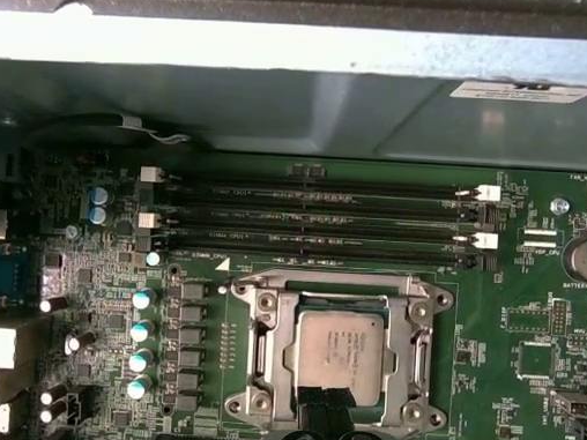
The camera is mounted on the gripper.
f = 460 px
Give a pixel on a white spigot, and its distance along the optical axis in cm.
I don't see any white spigot in this image.
distance from camera to the spot at x=294, y=322? Reply in plain English.
About 20.7 centimeters.
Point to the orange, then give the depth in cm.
I don't see an orange.
Can the camera see the cpu right now?
Yep.
